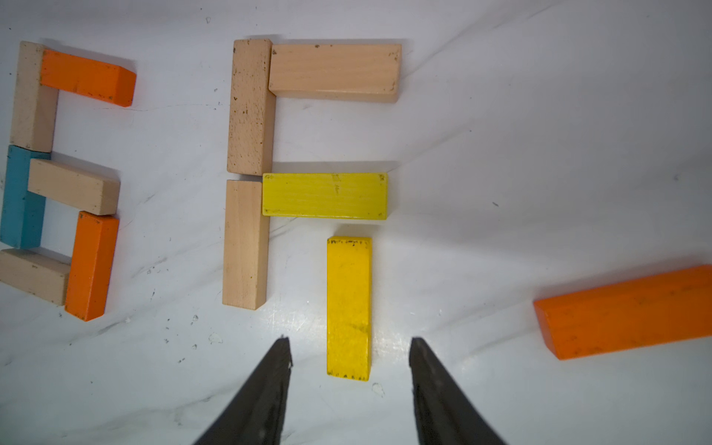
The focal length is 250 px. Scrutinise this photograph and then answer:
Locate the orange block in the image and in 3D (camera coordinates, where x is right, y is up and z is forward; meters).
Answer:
(624,312), at (0.151, -0.050, 0.135)

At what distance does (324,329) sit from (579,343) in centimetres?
15.7

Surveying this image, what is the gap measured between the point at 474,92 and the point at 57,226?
0.382 meters

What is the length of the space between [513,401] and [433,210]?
0.128m

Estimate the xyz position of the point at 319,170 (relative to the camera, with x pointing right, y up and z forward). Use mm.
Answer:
(-21, 30, 184)

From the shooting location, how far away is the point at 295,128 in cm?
18.7

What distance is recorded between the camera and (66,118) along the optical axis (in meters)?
0.233

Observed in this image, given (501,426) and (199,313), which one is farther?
(199,313)

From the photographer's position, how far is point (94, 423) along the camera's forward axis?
0.241m

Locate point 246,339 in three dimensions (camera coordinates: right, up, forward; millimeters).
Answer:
(-82, -96, 202)

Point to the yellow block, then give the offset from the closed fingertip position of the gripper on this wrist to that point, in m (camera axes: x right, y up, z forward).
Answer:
[349,304], offset (0.000, -0.007, 0.074)

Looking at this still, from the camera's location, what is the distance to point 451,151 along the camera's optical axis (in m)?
0.164

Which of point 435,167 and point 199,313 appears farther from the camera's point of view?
point 199,313

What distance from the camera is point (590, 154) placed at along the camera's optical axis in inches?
5.84

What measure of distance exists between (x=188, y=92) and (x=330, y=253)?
0.172m

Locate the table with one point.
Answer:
(540,115)

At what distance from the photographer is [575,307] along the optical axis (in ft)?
0.459

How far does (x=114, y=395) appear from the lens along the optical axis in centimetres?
23.4

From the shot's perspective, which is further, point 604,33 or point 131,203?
point 131,203

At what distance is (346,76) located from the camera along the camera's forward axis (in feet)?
0.534
